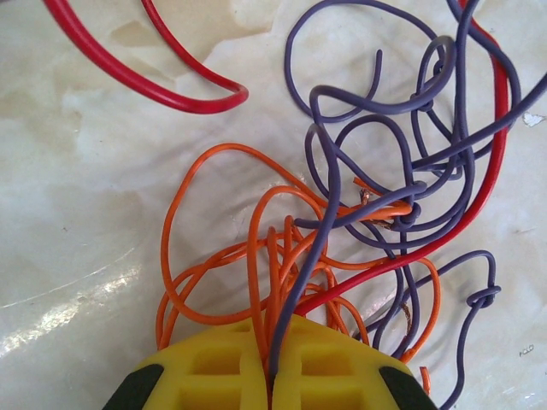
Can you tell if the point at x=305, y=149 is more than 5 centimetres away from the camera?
Yes.

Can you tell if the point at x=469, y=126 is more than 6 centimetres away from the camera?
Yes.

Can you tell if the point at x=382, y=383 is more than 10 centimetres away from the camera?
No.

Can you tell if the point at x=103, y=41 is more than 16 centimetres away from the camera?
No.

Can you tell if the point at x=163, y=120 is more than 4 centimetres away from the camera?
Yes.

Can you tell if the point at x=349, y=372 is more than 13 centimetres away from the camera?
No.

